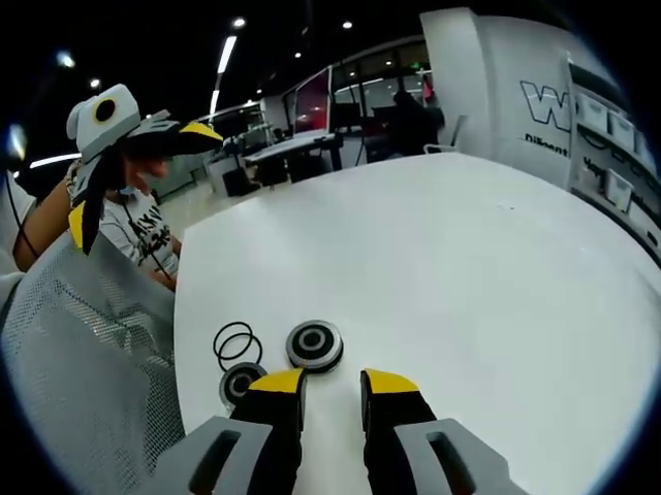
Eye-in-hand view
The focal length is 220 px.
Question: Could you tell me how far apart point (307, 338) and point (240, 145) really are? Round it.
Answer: 3.35 meters

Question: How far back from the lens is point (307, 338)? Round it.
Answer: 0.15 meters

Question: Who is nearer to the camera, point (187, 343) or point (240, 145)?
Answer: point (187, 343)

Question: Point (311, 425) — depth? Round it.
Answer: 0.12 meters

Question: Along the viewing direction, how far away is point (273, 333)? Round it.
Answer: 0.18 meters

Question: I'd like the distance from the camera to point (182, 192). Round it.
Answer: 3.44 meters

